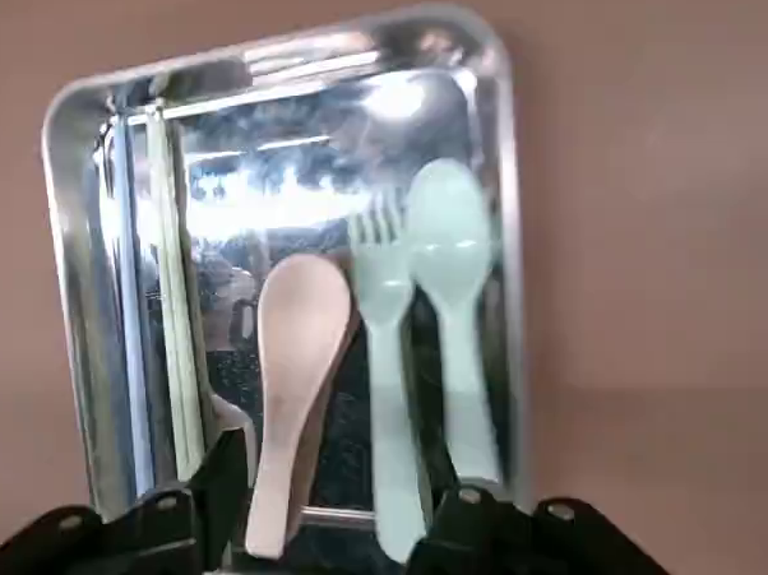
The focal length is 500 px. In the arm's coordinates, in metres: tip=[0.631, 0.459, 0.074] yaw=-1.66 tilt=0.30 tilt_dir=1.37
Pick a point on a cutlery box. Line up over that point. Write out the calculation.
Cutlery box: at (507, 295)
Going straight down, the gripper lands at: (380, 390)
Gap right in the picture ≈ 0.049 m
Gap up in the picture ≈ 0.043 m
Picture right, in the arm's axes = (cos(yaw), sin(yaw)) = (cos(-1.66), sin(-1.66)) = (-0.089, -0.996)
Picture up, in the arm's axes = (-sin(yaw), cos(yaw)) = (0.996, -0.089)
Move = gap right × picture right + gap up × picture up = 0.049 × (-0.089, -0.996) + 0.043 × (0.996, -0.089) = (0.038, -0.053) m
Goal = tip + move = (0.631, 0.459) + (0.038, -0.053) = (0.669, 0.406) m
Length of the move = √(0.038² + (-0.053)²) = 0.065 m
Lined up already (within 0.02 m)? 0.065 ≥ 0.02, so no
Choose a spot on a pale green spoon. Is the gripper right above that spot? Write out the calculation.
Pale green spoon: at (456, 295)
Going straight down, the gripper lands at: (380, 390)
Gap right in the picture ≈ 0.030 m
Gap up in the picture ≈ 0.042 m
Picture right, in the arm's axes = (cos(yaw), sin(yaw)) = (cos(-1.66), sin(-1.66)) = (-0.089, -0.996)
Picture up, in the arm's axes = (-sin(yaw), cos(yaw)) = (0.996, -0.089)
Move = gap right × picture right + gap up × picture up = 0.030 × (-0.089, -0.996) + 0.042 × (0.996, -0.089) = (0.039, -0.034) m
Goal = tip + move = (0.631, 0.459) + (0.039, -0.034) = (0.670, 0.425) m
Length of the move = √(0.039² + (-0.034)²) = 0.052 m
Lined up (within 0.02 m)? 0.052 ≥ 0.02, so no
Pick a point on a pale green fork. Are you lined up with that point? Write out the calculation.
Pale green fork: at (389, 397)
Going straight down, the gripper lands at: (380, 390)
Gap right in the picture ≈ 0.003 m
Gap up in the picture ≈ -0.003 m
Picture right, in the arm's axes = (cos(yaw), sin(yaw)) = (cos(-1.66), sin(-1.66)) = (-0.089, -0.996)
Picture up, in the arm's axes = (-sin(yaw), cos(yaw)) = (0.996, -0.089)
Move = gap right × picture right + gap up × picture up = 0.003 × (-0.089, -0.996) + (-0.003) × (0.996, -0.089) = (-0.003, -0.003) m
Goal = tip + move = (0.631, 0.459) + (-0.003, -0.003) = (0.628, 0.456) m
Length of the move = √((-0.003)² + (-0.003)²) = 0.004 m
Lined up (within 0.02 m)? 0.004 < 0.02, so yes
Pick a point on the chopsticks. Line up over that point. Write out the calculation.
Chopsticks: at (175, 307)
Going straight down, the gripper lands at: (380, 390)
Gap right in the picture ≈ -0.103 m
Gap up in the picture ≈ 0.031 m
Picture right, in the arm's axes = (cos(yaw), sin(yaw)) = (cos(-1.66), sin(-1.66)) = (-0.089, -0.996)
Picture up, in the arm's axes = (-sin(yaw), cos(yaw)) = (0.996, -0.089)
Move = gap right × picture right + gap up × picture up = -0.103 × (-0.089, -0.996) + 0.031 × (0.996, -0.089) = (0.040, 0.100) m
Goal = tip + move = (0.631, 0.459) + (0.040, 0.100) = (0.671, 0.559) m
Length of the move = √(0.040² + 0.100²) = 0.108 m
Lined up already (within 0.02 m)? 0.108 ≥ 0.02, so no
